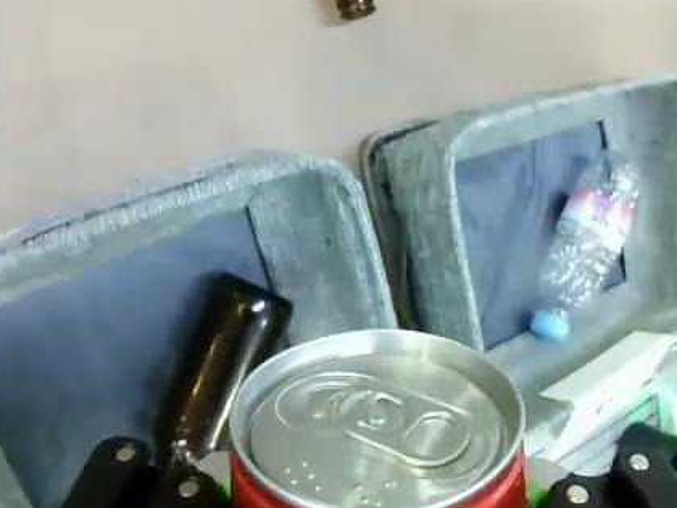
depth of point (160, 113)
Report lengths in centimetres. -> The distance between the lens and point (160, 113) is 36.9cm.
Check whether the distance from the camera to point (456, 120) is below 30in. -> Yes.
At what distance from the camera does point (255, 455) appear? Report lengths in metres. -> Seen from the camera, point (255, 455) lies at a depth of 0.101m.
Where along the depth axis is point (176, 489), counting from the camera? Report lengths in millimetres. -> Along the camera's viewing axis, point (176, 489) is 107mm out.
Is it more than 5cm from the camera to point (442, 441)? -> Yes.
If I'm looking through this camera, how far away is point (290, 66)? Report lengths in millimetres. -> In this image, the depth of point (290, 66) is roughly 401mm.
